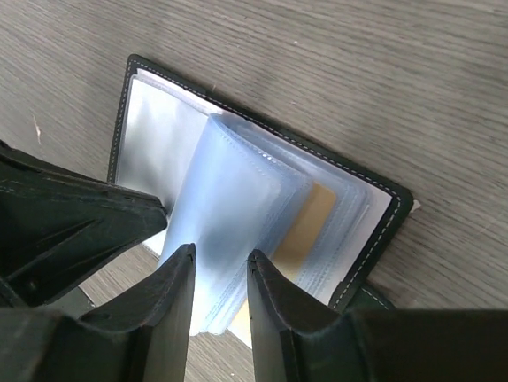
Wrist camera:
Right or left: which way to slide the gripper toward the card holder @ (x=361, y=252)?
right

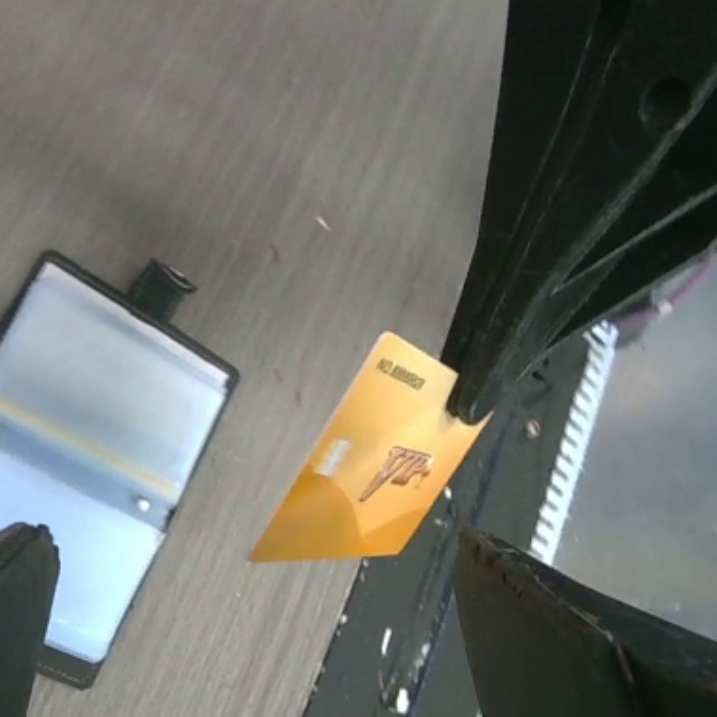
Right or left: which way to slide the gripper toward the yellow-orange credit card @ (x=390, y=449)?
right

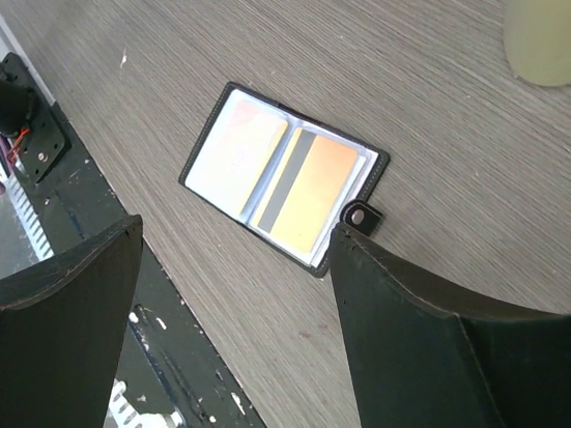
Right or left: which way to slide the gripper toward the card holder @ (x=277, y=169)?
right

